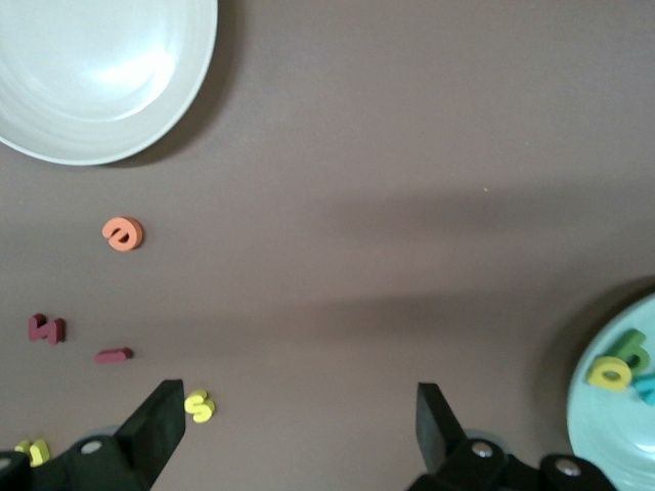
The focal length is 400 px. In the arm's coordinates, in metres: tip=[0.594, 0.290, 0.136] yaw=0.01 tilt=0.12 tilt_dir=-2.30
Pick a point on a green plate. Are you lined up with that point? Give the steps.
Green plate: pixel (613, 435)
Going straight down, the gripper lands at: (329, 287)
Error right in the picture ≈ 0.223 m
Error up in the picture ≈ -0.117 m
Picture right, in the arm's axes = (cos(yaw), sin(yaw)) = (cos(0.01), sin(0.01)) = (1.000, 0.010)
Picture up, in the arm's axes = (-sin(yaw), cos(yaw)) = (-0.010, 1.000)
Move = error right × picture right + error up × picture up = 0.223 × (1.000, 0.010) + (-0.117) × (-0.010, 1.000) = (0.224, -0.115) m
New position = tip + move = (0.594, 0.290) + (0.224, -0.115) = (0.818, 0.175) m
Length of the move = √(0.224² + (-0.115)²) = 0.252 m
Lined up (within 0.02 m)? 0.252 ≥ 0.02, so no
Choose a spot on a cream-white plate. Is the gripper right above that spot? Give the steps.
Cream-white plate: pixel (61, 123)
Going straight down, the gripper lands at: (329, 287)
Error right in the picture ≈ -0.184 m
Error up in the picture ≈ 0.122 m
Picture right, in the arm's axes = (cos(yaw), sin(yaw)) = (cos(0.01), sin(0.01)) = (1.000, 0.010)
Picture up, in the arm's axes = (-sin(yaw), cos(yaw)) = (-0.010, 1.000)
Move = error right × picture right + error up × picture up = -0.184 × (1.000, 0.010) + 0.122 × (-0.010, 1.000) = (-0.185, 0.120) m
New position = tip + move = (0.594, 0.290) + (-0.185, 0.120) = (0.409, 0.410) m
Length of the move = √((-0.185)² + 0.120²) = 0.221 m
Lined up (within 0.02 m)? 0.221 ≥ 0.02, so no
